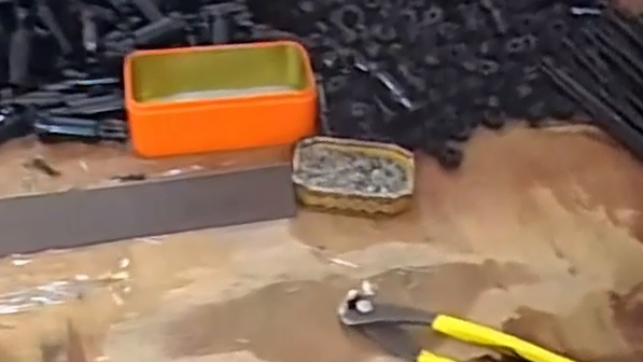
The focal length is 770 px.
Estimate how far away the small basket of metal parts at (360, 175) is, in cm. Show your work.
Edges: (291, 168), (415, 183)
Physical size: about 9.4 cm
Size in pixels = sqrt((415 - 291)^2 + (183 - 168)^2) = 125 px
Distance = focal length * physical size / size in pixels = 770 * 9.4 / 125 = 57.9 cm
